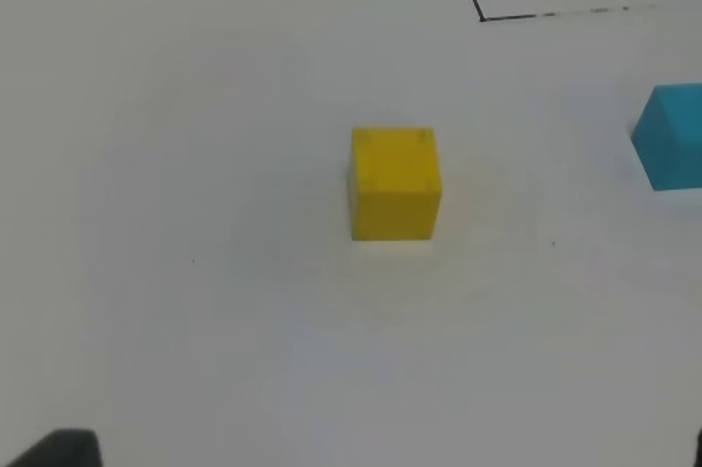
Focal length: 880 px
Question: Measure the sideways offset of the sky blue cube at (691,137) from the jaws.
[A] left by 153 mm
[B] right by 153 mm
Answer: B

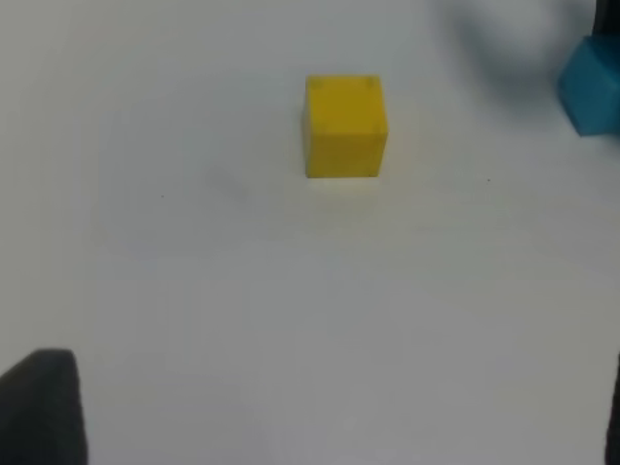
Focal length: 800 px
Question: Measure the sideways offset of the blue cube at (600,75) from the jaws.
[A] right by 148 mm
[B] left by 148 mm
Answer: A

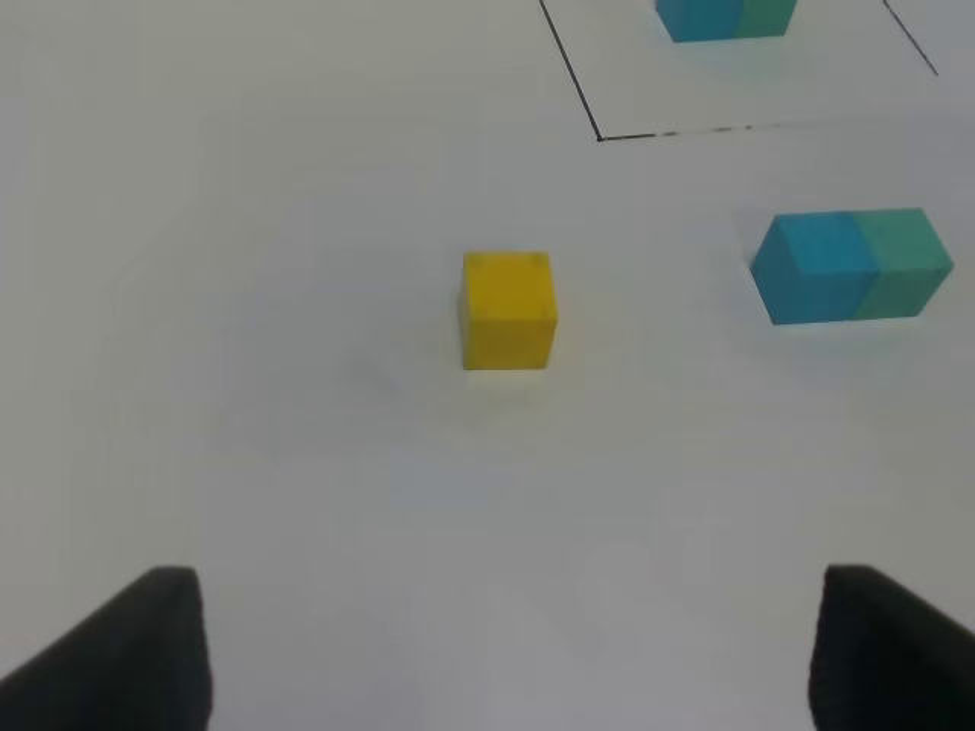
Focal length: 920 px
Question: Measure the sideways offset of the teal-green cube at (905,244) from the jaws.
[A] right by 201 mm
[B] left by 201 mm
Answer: A

